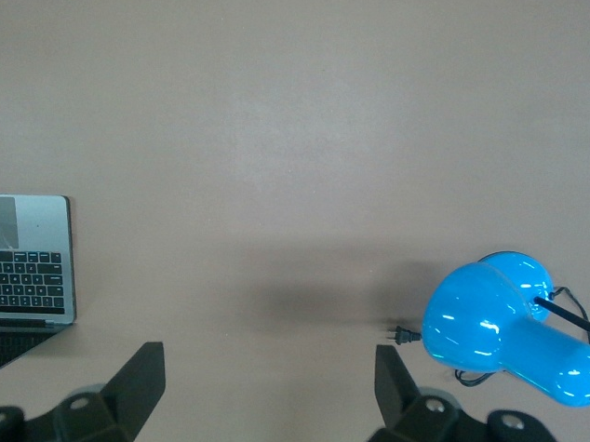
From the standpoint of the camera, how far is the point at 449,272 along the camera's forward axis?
564 mm

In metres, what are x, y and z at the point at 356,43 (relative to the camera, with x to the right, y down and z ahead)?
(0.091, -0.262, 0.529)

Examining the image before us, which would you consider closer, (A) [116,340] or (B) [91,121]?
(B) [91,121]

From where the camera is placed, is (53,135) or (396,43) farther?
(53,135)

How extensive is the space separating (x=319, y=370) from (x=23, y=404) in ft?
1.689

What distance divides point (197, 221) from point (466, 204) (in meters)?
0.419

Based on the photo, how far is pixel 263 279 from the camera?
576 mm

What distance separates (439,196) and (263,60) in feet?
1.107

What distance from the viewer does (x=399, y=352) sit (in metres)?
0.582

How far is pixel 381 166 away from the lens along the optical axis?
54.9cm

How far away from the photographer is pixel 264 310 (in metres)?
0.582

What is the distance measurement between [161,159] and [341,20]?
341mm

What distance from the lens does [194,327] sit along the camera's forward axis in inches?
23.25

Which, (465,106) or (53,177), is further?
(53,177)

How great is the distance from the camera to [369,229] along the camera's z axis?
1.840 feet

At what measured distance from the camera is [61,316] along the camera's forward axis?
0.587 metres

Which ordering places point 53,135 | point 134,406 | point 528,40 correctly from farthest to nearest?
point 53,135 → point 528,40 → point 134,406

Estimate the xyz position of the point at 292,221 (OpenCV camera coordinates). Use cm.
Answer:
(-0.4, 0.1, 56.4)

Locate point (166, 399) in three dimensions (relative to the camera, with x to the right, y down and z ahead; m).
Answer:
(-0.219, 0.304, 0.608)

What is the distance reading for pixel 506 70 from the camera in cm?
52.5

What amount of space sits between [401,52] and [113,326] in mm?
628

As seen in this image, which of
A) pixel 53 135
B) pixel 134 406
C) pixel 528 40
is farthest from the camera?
pixel 53 135

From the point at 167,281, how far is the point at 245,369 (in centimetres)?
19.5
